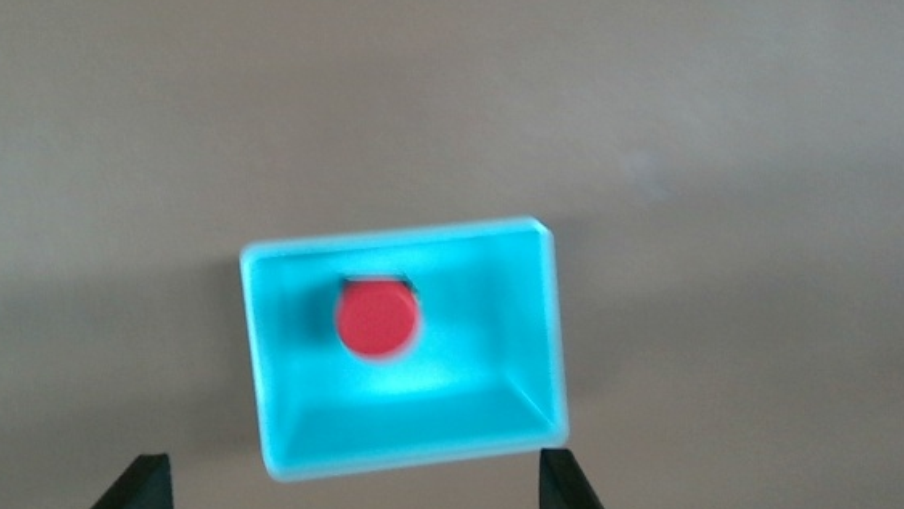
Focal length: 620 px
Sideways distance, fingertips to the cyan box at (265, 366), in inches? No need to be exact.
left 2

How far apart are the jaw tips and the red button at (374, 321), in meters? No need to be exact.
0.12

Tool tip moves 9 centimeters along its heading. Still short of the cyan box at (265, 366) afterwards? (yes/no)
yes

